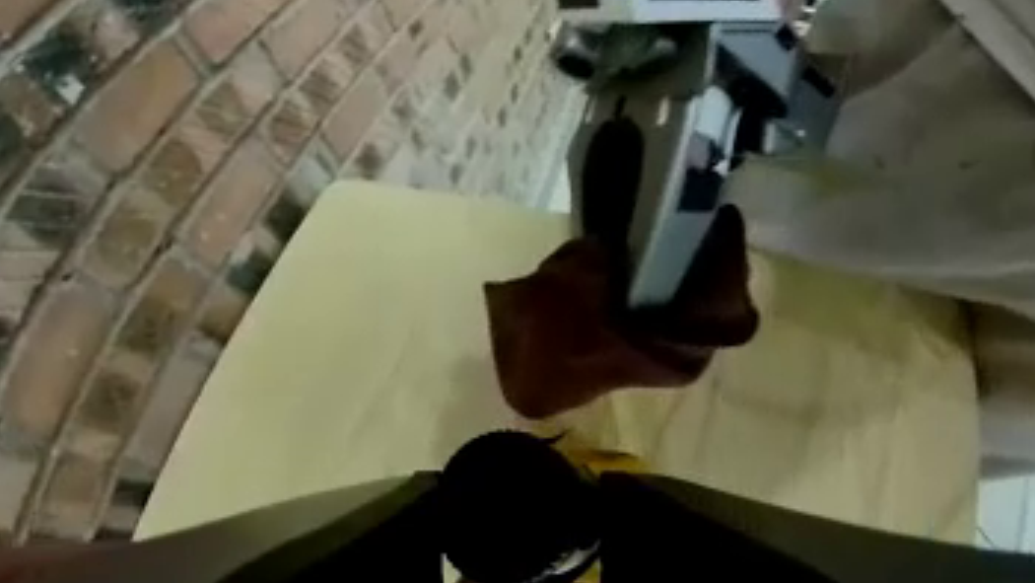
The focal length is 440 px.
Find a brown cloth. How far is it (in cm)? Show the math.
Position in the image: (572, 344)
Endpoints: (493, 343), (746, 285)
Apparent size = sqrt((746 - 493)^2 + (343 - 285)^2) = 260 px
Actual size: about 12.6 cm
Depth = focal length * actual size / apparent size = 440 * 12.6 / 260 = 21.3 cm
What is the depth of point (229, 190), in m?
0.357
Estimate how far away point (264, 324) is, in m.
0.379
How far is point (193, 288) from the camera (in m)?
0.337
